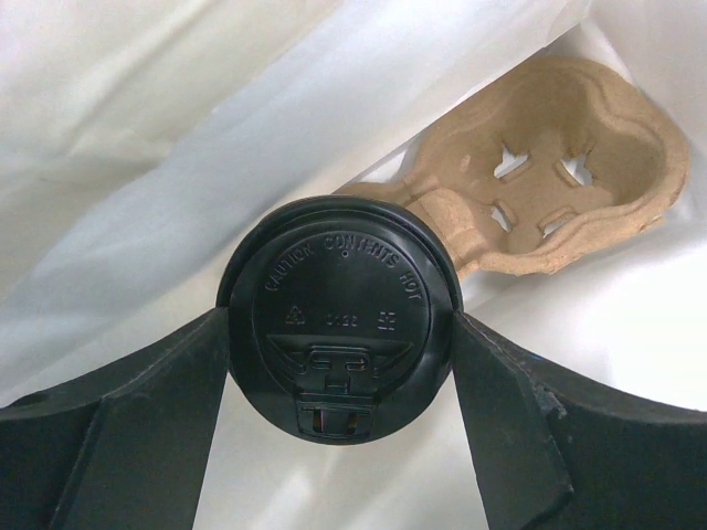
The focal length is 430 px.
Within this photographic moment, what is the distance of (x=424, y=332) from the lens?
0.461 ft

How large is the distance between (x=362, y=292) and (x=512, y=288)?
0.155 m

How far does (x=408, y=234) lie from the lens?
14.2cm

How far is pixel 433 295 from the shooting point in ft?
0.461

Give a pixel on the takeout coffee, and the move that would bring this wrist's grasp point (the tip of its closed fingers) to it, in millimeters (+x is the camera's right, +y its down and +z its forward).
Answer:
[340,315], offset (0, -3, -6)

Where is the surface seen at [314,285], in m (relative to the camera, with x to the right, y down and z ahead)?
(-0.010, 0.005, 0.143)

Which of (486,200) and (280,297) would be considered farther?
(486,200)

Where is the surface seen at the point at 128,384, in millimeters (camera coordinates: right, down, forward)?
(-42, 22, 83)

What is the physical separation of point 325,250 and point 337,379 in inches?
1.68

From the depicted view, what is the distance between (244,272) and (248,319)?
1.6 cm

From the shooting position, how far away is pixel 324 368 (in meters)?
0.144

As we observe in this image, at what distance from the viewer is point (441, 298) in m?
0.141

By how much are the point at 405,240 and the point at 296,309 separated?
0.140 ft

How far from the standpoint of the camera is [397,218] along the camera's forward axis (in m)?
0.141

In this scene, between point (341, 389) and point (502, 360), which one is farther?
point (341, 389)

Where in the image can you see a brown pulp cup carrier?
(552, 188)

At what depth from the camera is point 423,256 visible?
0.141 m

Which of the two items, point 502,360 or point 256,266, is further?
point 256,266

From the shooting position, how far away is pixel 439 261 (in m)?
0.144
